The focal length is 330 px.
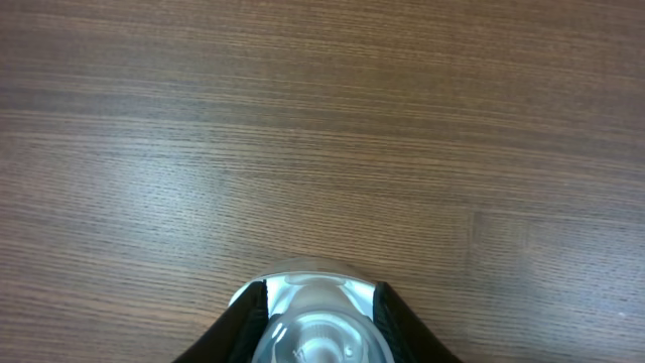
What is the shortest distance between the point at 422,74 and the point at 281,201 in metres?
0.135

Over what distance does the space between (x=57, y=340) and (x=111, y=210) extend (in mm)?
80

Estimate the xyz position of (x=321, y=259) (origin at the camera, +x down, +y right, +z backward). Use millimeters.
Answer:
(49, -1, -206)

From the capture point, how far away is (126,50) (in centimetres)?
22.8

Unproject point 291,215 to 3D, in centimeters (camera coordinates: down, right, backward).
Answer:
(2.1, -2.0, -21.1)

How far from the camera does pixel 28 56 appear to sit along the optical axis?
0.224m

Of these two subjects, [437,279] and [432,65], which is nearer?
[437,279]

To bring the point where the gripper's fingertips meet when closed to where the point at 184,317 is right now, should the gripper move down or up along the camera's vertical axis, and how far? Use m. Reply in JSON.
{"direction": "down", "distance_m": 0.048}

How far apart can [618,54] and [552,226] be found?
5.72 inches

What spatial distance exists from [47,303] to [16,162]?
0.093 meters

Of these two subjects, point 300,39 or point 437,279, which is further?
point 300,39

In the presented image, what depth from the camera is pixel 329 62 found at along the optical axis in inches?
9.15

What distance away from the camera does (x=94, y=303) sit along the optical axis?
0.196m

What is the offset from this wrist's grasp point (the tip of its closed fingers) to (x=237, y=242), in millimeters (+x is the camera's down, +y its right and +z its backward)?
(4, -53, -111)

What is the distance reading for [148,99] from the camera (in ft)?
0.727

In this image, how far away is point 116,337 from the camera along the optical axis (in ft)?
0.631

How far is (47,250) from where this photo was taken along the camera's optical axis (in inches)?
7.88

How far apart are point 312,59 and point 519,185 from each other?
6.58 inches

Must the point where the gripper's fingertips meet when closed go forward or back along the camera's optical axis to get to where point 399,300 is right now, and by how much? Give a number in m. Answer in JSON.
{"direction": "back", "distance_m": 0.017}

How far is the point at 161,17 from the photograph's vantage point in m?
0.234

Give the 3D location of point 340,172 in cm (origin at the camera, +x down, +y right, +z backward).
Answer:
(-0.6, 1.1, -21.7)

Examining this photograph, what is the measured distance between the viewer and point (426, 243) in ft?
0.693

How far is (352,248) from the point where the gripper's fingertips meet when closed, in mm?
115

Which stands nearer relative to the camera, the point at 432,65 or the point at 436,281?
the point at 436,281

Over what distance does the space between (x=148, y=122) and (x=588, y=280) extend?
0.308m
